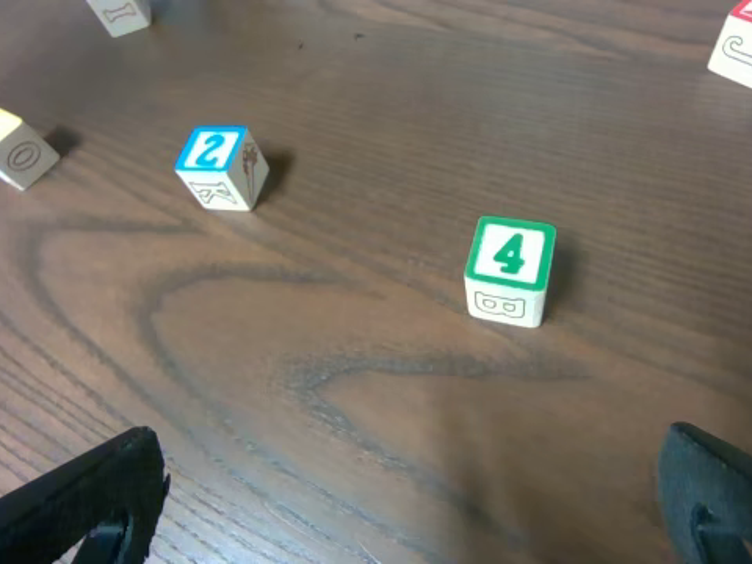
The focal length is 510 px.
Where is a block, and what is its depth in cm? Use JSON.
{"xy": [506, 276], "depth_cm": 18.4}
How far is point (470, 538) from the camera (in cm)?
17.0
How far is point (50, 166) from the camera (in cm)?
30.7
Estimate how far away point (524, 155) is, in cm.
25.0
